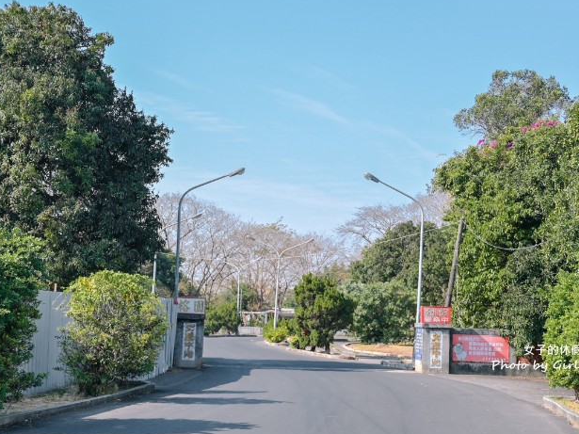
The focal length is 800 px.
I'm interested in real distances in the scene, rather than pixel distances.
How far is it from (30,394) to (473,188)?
23.4 meters

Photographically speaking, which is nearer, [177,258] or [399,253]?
[177,258]

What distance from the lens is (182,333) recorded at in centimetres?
3008

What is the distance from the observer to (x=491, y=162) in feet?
115

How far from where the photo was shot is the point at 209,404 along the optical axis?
645 inches

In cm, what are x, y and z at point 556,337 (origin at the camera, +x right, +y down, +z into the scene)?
(611, 276, 1835)

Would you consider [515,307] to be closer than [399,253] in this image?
Yes

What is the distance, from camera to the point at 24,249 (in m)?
12.3

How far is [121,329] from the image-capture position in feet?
56.0

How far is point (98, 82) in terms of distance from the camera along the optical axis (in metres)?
28.6

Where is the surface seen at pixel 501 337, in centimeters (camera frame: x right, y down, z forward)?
(852, 485, 3223)

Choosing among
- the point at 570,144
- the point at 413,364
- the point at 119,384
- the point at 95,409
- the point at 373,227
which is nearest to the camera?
the point at 95,409

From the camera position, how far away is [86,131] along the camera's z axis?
26960mm

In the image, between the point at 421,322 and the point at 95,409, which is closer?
the point at 95,409

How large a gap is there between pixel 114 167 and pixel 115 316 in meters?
14.0

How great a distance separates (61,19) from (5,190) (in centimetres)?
716

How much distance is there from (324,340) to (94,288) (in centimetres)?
2923

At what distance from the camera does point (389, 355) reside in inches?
1904

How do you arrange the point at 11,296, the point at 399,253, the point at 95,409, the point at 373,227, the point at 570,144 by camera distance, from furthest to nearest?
the point at 373,227 > the point at 399,253 > the point at 570,144 > the point at 95,409 > the point at 11,296

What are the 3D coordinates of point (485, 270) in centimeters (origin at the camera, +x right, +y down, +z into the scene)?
(809, 222, 3310)

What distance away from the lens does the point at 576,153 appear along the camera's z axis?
76.4 ft

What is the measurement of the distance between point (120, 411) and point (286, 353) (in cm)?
3115

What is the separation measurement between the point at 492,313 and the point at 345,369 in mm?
6579
